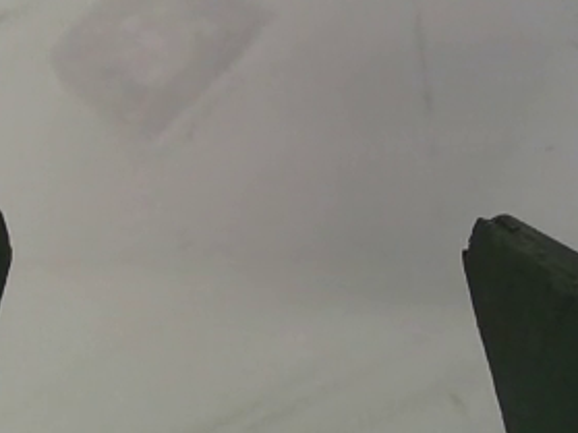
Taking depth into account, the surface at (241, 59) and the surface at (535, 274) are 0.219 meters apart.
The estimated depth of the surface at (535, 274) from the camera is 0.121 meters.
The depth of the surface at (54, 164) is 0.303 meters.
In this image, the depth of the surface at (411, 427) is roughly 0.271 meters.
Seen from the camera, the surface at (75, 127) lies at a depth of 0.309 meters.
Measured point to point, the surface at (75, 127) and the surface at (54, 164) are 0.017 meters apart.
